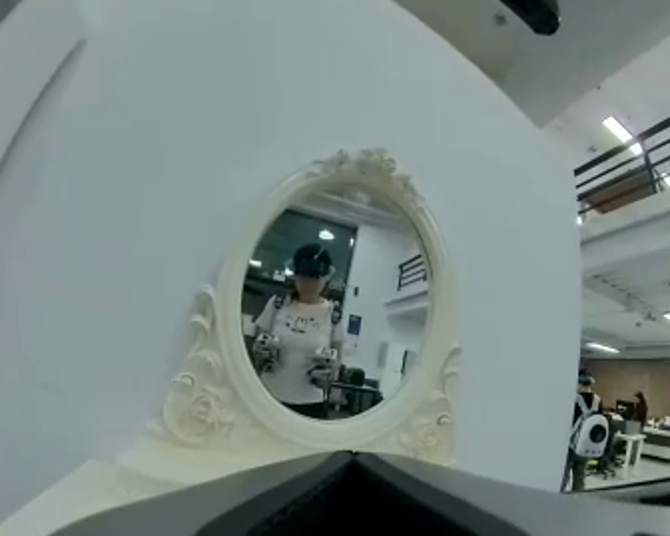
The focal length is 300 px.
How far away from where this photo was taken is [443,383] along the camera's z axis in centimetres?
66.2

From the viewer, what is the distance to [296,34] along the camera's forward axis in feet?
2.77

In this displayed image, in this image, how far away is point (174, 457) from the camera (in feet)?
1.48

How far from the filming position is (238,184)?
0.69 meters

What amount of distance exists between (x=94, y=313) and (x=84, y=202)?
0.27m

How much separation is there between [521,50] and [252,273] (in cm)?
465.2

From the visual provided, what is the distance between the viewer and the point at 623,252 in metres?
2.11

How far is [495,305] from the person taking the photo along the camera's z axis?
0.78m

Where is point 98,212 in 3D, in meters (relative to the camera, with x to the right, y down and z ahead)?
(-0.542, -0.141, 0.605)

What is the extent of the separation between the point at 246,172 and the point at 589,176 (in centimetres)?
422.9

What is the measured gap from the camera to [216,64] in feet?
2.50

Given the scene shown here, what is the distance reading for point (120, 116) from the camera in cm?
67.1

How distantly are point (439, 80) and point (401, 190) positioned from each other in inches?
21.42

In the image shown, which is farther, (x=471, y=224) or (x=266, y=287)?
(x=471, y=224)

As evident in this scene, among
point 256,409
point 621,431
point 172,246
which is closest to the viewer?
point 256,409

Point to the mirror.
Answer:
[326,319]

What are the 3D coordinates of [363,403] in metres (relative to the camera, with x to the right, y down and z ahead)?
(0.065, 0.310, 0.640)

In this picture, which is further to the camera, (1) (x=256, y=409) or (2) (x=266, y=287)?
(2) (x=266, y=287)
